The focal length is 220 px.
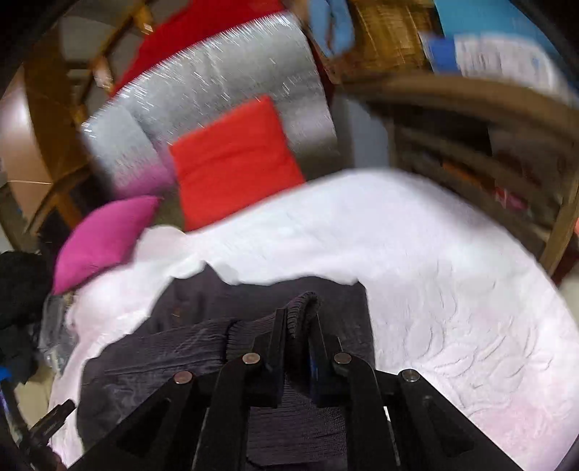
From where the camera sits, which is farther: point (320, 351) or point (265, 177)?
point (265, 177)

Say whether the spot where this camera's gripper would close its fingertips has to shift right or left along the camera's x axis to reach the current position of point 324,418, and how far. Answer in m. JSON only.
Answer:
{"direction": "right", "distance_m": 0.025}

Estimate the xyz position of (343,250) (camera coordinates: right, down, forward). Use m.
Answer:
(0.080, -0.007, 0.344)

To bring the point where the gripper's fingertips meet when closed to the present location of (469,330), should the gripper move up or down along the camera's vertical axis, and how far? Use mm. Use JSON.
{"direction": "down", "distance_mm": 49}

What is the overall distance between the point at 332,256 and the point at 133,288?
16.89 inches

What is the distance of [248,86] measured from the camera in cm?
54.9

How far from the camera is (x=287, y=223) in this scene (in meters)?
0.449

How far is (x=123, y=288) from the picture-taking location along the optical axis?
1.310 ft

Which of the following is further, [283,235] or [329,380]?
[283,235]

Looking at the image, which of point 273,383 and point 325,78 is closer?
point 273,383

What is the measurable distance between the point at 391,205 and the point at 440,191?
0.452 feet

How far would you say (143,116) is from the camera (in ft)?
1.772

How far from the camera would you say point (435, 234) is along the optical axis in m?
0.301

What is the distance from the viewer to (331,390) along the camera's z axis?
0.208 feet

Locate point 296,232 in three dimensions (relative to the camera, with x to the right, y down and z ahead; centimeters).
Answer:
(0.9, -4.1, 41.5)

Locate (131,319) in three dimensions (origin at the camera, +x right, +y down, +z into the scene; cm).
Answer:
(-36.0, 14.5, 38.9)

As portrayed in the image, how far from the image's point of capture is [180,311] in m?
0.308

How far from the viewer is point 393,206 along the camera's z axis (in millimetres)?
388

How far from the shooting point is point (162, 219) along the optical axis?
0.683 meters

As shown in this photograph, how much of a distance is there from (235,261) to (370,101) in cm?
70.2

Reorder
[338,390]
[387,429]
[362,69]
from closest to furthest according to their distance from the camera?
[387,429], [338,390], [362,69]

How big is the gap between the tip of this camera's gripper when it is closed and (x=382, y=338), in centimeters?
14.6

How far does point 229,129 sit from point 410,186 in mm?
520

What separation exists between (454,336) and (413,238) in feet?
0.566

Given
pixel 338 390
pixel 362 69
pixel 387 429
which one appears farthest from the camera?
pixel 362 69

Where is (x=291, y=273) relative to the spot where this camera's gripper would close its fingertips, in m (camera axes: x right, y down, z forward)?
(-0.002, -0.008, 0.208)

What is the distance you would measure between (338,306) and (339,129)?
0.663 meters
